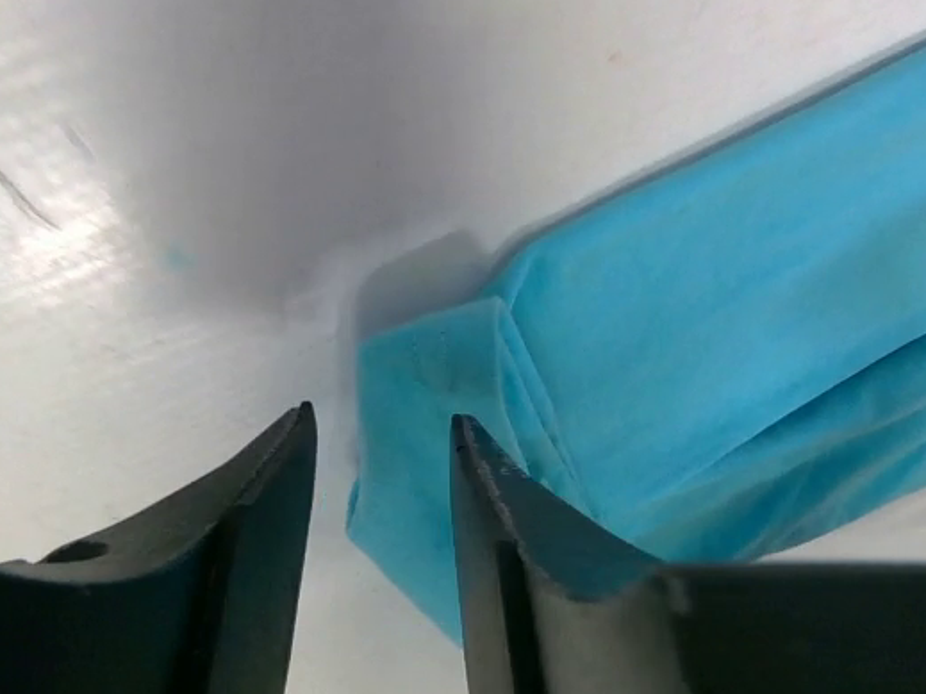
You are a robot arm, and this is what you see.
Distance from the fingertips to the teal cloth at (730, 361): 4.8 in.
